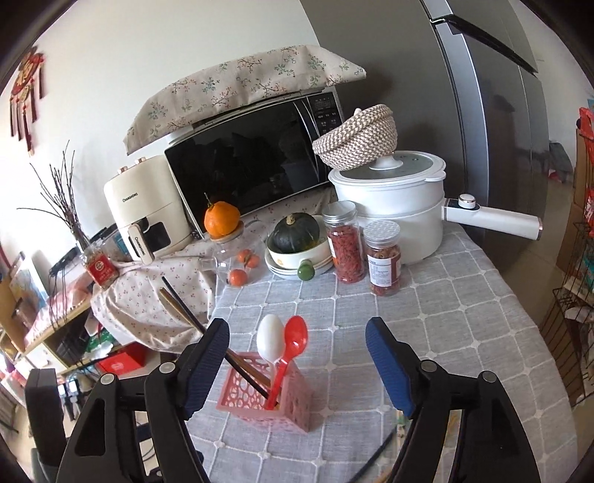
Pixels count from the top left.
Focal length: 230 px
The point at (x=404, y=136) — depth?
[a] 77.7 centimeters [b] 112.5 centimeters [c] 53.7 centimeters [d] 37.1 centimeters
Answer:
c
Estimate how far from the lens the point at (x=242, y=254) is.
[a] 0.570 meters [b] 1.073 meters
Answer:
a
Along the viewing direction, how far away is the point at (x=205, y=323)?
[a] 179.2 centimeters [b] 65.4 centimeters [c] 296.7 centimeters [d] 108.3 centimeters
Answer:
b
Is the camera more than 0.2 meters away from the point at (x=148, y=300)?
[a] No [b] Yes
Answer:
b
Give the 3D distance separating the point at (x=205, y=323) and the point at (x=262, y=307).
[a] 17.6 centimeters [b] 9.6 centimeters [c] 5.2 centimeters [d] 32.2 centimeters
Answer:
d
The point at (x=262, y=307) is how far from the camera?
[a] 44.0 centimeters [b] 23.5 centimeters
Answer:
a
